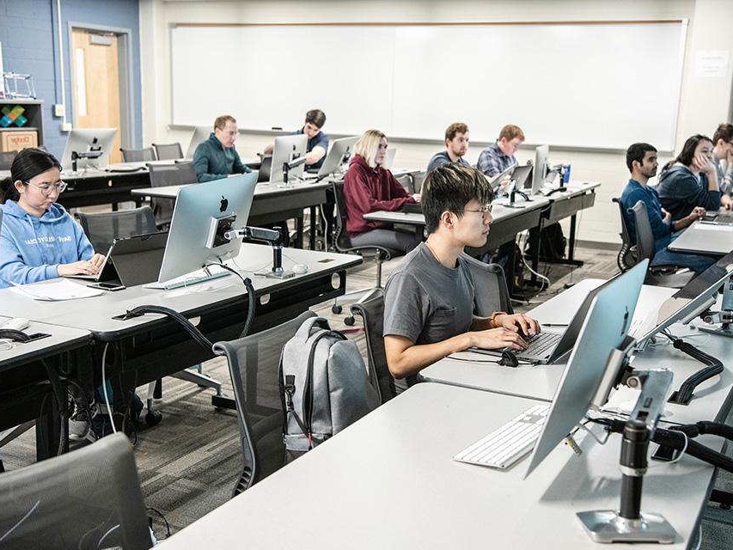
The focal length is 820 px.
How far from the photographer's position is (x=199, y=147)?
267 inches

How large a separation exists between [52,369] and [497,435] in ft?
4.58

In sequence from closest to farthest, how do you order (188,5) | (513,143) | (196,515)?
(196,515) < (513,143) < (188,5)

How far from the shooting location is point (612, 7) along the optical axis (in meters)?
8.05

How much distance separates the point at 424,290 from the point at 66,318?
46.8 inches

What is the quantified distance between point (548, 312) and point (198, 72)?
27.5 feet

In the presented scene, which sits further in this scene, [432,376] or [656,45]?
[656,45]

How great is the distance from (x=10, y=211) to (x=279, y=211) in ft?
10.8

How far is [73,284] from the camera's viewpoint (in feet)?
10.3

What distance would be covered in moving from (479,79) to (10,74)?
4974mm

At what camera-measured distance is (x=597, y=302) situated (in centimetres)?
131

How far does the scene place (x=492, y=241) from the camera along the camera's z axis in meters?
5.33

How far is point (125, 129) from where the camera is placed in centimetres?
1057

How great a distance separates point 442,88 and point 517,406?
7.34 meters

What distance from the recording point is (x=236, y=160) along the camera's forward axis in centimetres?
720

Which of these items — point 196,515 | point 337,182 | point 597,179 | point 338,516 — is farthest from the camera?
point 597,179

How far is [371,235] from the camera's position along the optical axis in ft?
17.6

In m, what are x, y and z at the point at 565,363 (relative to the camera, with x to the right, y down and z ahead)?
(0.58, 0.26, 2.39)

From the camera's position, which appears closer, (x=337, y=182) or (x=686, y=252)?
(x=686, y=252)

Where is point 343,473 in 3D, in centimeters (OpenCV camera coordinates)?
(-5, 40, 164)

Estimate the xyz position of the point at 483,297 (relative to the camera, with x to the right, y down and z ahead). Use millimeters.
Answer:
(419, 82, 2930)

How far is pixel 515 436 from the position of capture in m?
1.83

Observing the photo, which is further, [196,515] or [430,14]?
[430,14]
